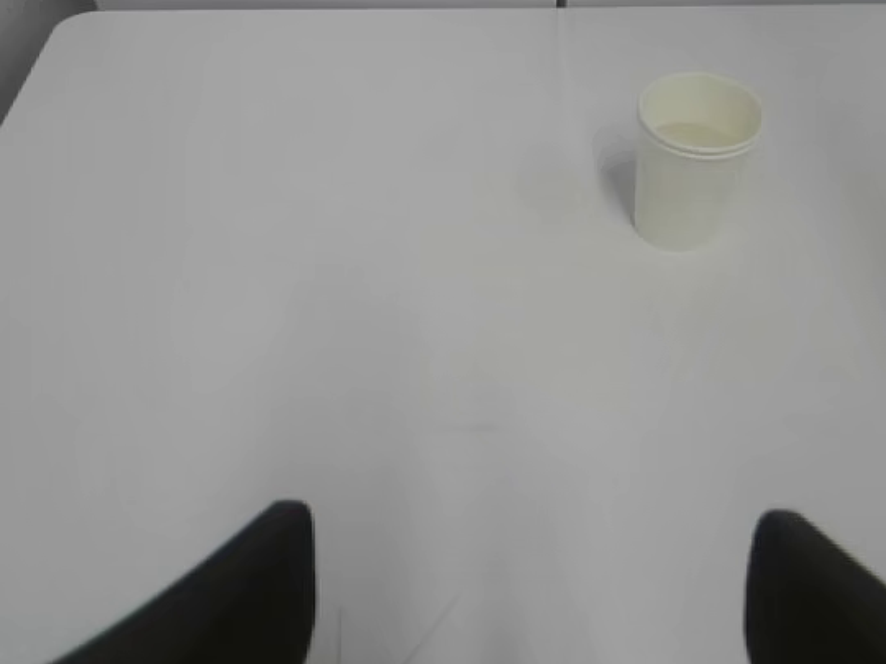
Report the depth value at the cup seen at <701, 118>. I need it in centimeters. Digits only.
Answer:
48
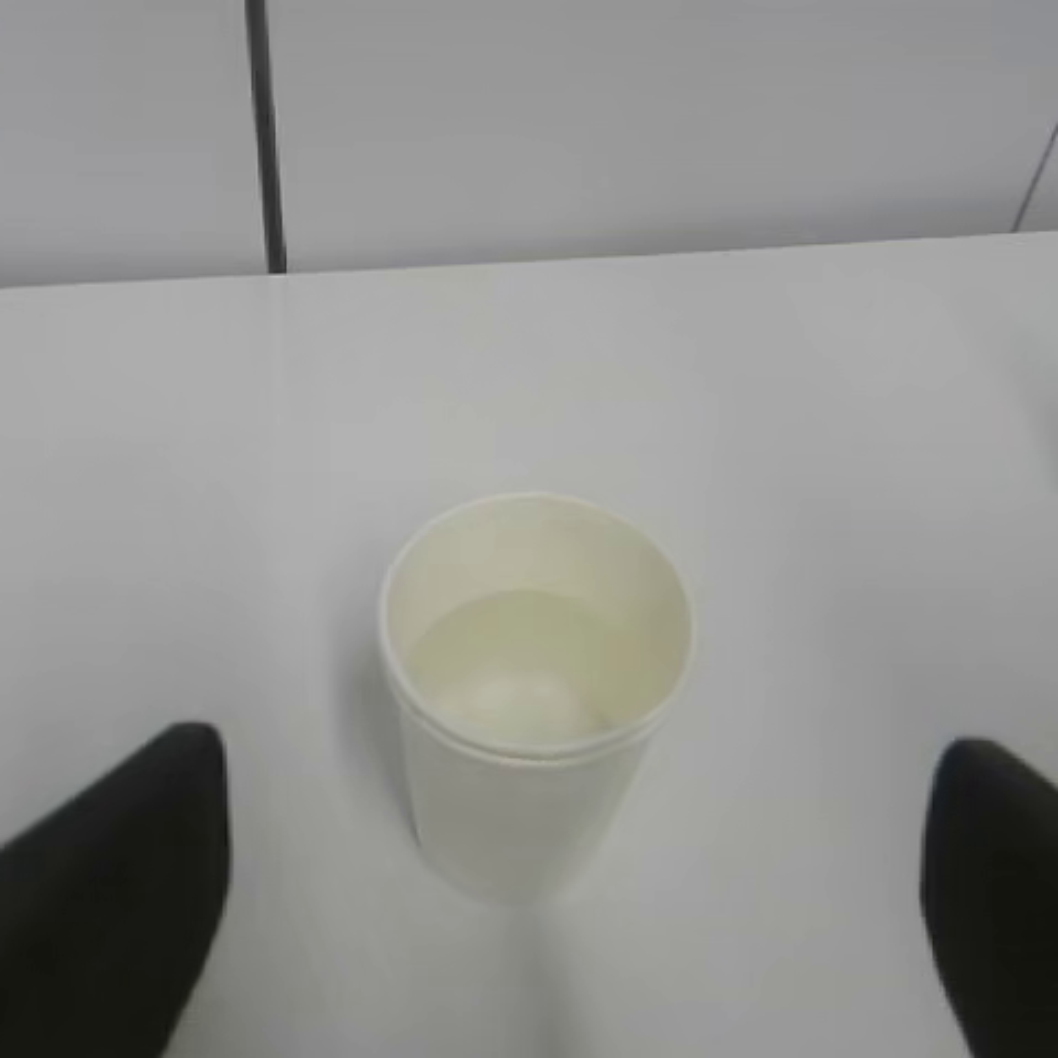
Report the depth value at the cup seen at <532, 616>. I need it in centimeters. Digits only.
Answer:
28
